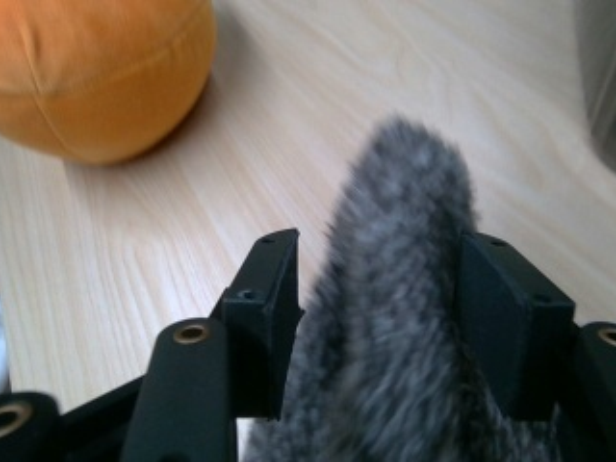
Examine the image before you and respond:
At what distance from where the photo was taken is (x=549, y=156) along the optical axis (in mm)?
183

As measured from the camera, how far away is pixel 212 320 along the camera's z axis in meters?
0.07

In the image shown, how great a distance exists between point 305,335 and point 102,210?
0.15m

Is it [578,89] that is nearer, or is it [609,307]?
[609,307]

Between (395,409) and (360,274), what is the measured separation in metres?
0.05

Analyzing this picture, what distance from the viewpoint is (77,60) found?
0.18 meters

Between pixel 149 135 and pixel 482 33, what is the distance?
0.20 meters

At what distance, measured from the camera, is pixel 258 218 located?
20.2cm

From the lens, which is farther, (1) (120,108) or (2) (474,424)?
(1) (120,108)

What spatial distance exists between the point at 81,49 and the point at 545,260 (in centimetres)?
20.7

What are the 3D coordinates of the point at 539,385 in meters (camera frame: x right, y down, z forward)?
(0.040, 0.027, 0.069)

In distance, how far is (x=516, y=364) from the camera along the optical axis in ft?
0.23

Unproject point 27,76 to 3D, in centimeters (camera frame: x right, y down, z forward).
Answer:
(-11.2, -6.2, 17.5)

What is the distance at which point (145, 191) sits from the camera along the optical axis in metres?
0.23

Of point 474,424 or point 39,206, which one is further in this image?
point 39,206

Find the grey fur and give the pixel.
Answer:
(399, 191)

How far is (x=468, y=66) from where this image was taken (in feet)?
0.74

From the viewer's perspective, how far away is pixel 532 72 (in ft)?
0.70
